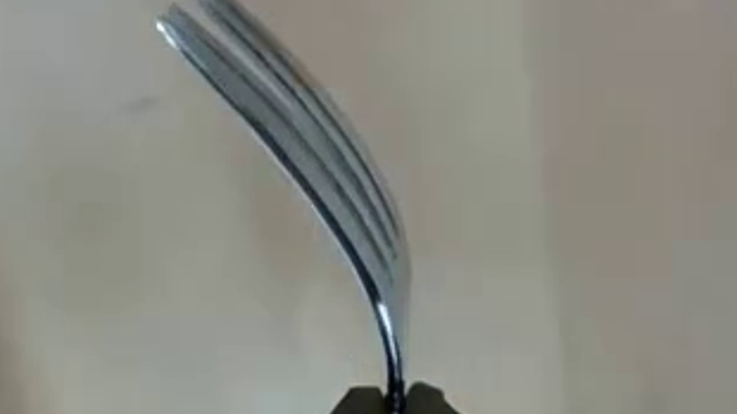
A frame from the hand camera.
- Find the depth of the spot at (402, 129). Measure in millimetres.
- It's roughly 132 millimetres from the lens.
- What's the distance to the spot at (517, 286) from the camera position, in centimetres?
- It's about 14.0 centimetres away.
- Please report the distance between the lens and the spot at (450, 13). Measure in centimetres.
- It's 12.9 centimetres away.
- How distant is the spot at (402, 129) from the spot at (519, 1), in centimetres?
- approx 2.7 centimetres
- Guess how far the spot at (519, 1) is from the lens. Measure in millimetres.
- The depth is 130 millimetres.
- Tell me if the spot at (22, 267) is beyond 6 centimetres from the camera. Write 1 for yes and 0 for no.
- 1
